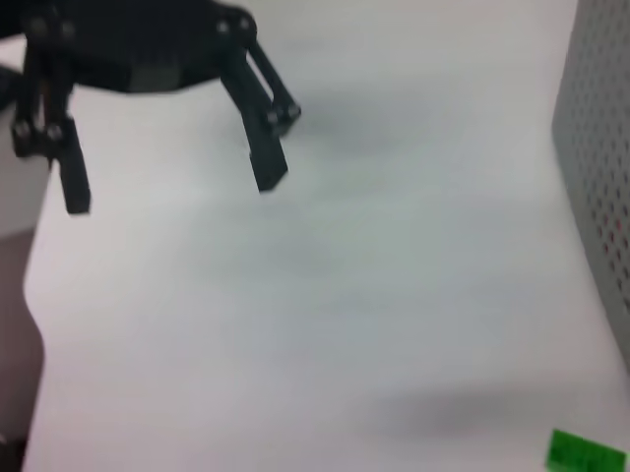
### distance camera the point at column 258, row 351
About 326 mm

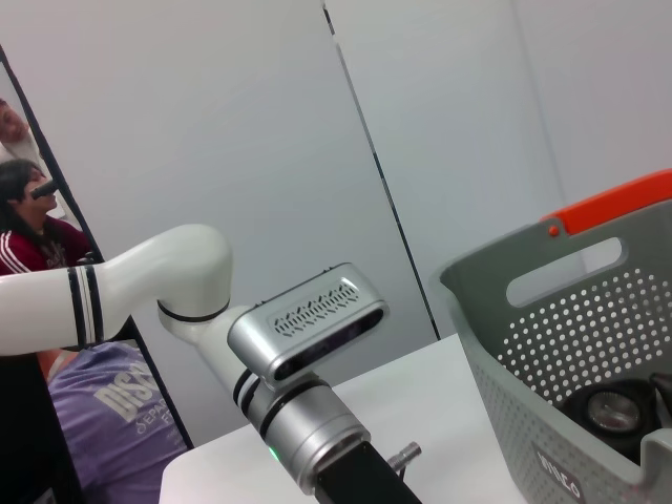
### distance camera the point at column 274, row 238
About 863 mm

